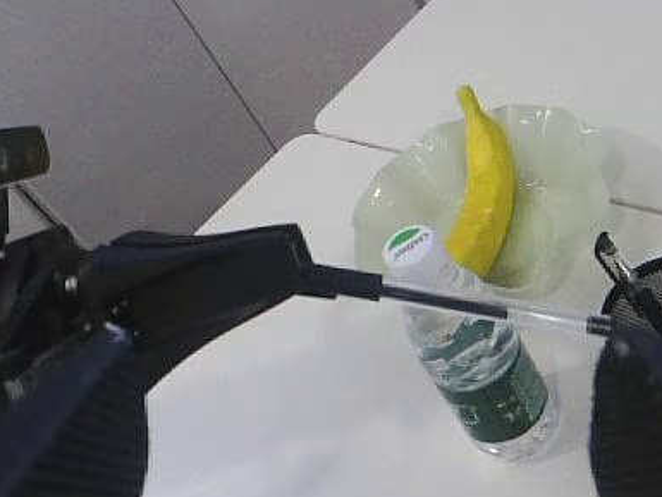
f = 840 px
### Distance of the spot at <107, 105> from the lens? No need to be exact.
~1405 mm

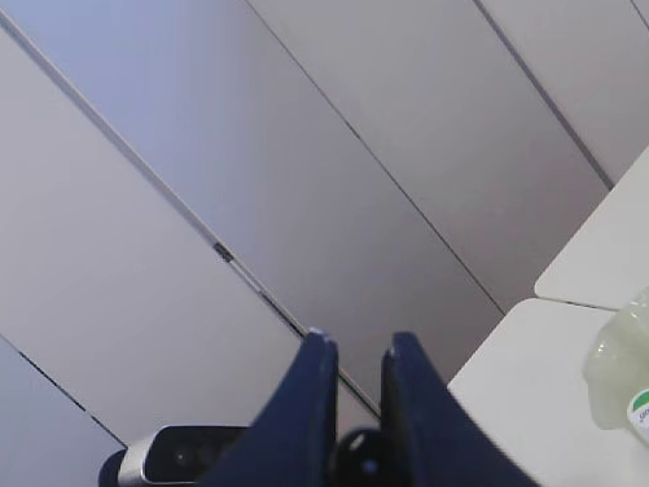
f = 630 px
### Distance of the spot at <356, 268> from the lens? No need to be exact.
~1416 mm

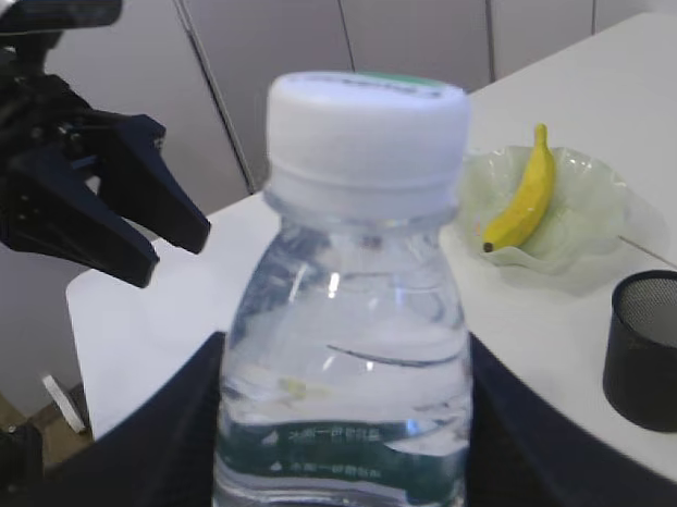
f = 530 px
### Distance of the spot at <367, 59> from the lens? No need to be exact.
~1459 mm

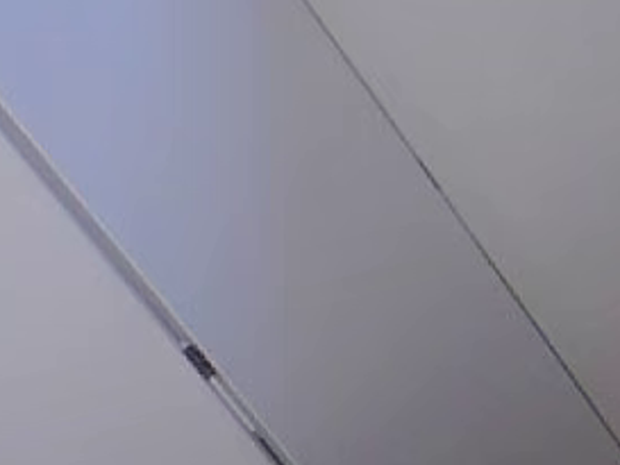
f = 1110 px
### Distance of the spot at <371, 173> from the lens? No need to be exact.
~1458 mm

